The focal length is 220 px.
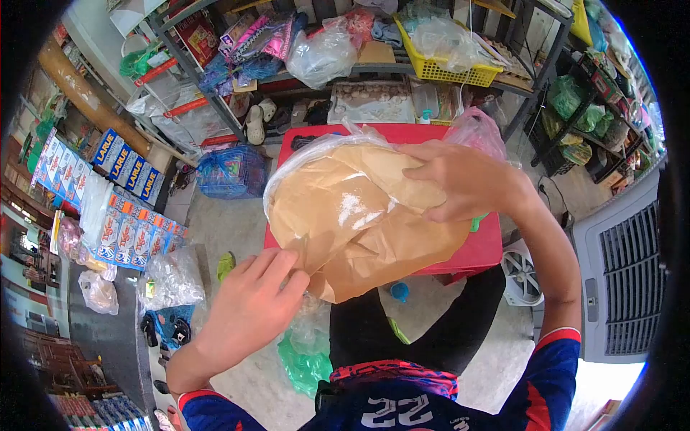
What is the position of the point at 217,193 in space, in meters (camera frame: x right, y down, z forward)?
(-0.616, -0.116, 1.020)

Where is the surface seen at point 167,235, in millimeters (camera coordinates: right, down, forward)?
(-964, 107, 980)

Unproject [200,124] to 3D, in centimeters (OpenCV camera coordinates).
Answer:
(-77.1, -52.0, 99.0)

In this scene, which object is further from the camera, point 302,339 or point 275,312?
point 302,339

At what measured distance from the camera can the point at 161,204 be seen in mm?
1144

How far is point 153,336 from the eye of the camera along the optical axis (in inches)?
33.57

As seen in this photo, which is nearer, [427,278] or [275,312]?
[275,312]

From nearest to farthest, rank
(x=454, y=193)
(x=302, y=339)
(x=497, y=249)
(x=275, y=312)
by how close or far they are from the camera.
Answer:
(x=275, y=312)
(x=454, y=193)
(x=497, y=249)
(x=302, y=339)

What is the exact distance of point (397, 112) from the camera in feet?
3.31

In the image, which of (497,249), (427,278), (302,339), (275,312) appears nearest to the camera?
(275,312)

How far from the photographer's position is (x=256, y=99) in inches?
45.92

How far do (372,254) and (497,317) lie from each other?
967 millimetres

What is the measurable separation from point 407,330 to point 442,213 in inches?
31.81

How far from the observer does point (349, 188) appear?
0.35 meters

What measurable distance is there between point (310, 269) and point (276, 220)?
99 mm

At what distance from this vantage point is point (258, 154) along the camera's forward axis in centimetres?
108.9

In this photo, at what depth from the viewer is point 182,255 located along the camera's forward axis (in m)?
0.92

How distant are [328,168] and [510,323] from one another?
1.16 meters

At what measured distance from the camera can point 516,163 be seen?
87.3cm

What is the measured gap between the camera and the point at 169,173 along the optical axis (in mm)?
1202

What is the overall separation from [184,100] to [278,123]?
0.59 m

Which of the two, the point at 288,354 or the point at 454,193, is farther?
the point at 288,354

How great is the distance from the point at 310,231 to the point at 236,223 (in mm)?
934
